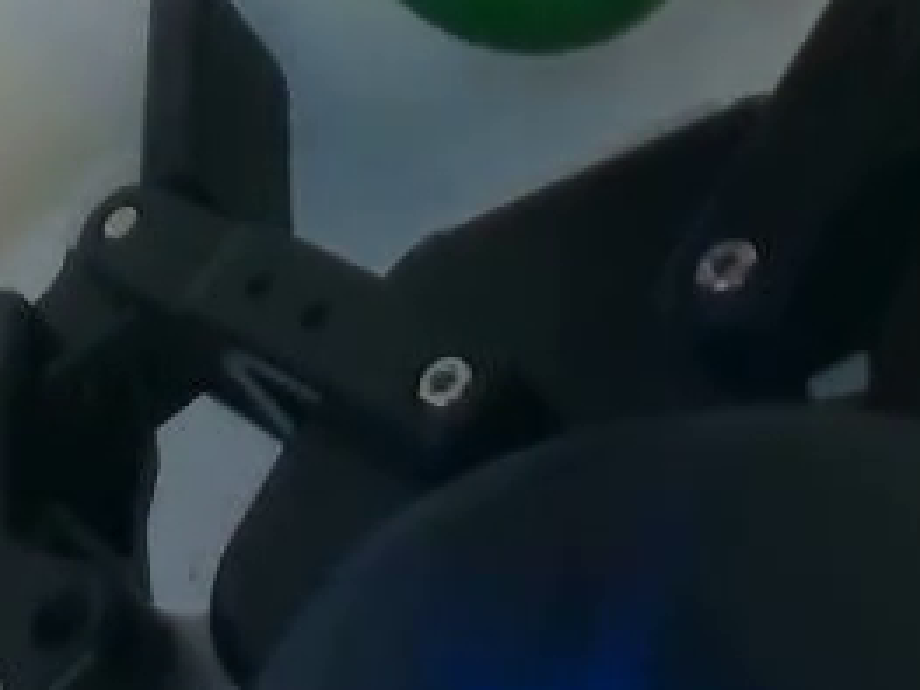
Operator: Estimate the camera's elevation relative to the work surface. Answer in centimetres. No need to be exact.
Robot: 23
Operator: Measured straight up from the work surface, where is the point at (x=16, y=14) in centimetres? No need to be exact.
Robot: 0
